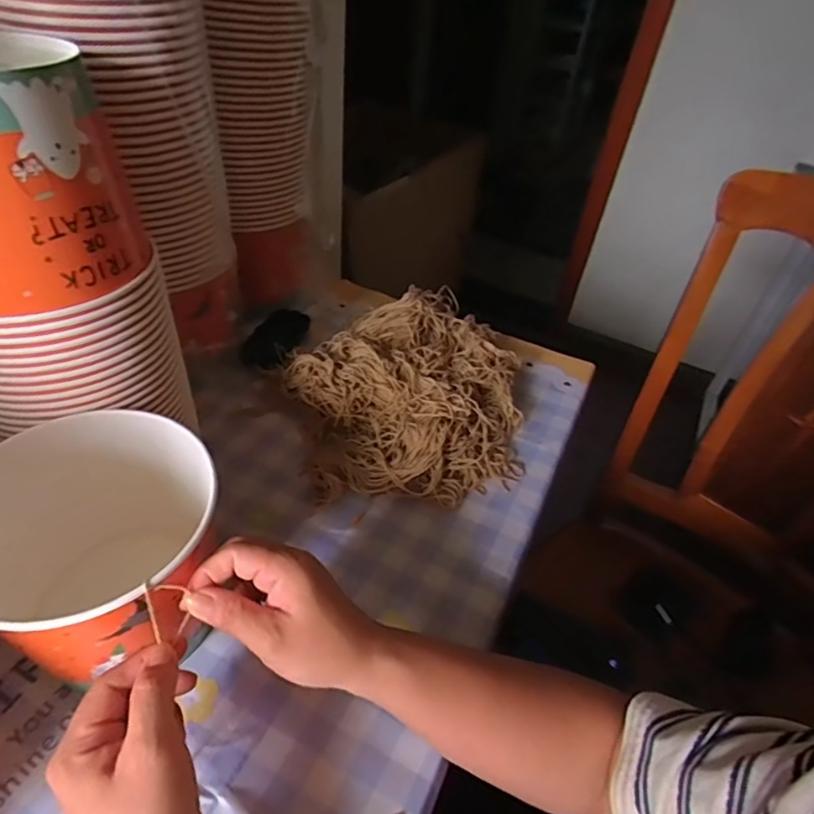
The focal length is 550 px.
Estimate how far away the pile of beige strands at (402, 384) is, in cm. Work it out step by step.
Edge pixels: (283, 372), (518, 372)
Actual size ≈ 26.4 cm
Size in the image = 518 − 283 = 235 px
Distance = focal length × actual size ÷ size in the image = 550 × 26.4 ÷ 235 = 61.8 cm
